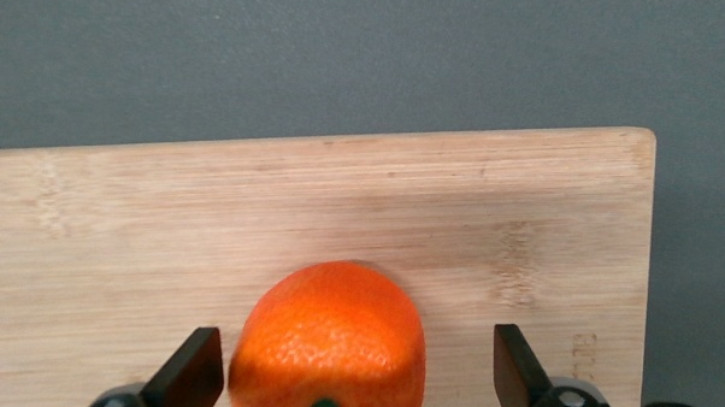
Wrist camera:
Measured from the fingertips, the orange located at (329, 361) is 0.028 meters away.
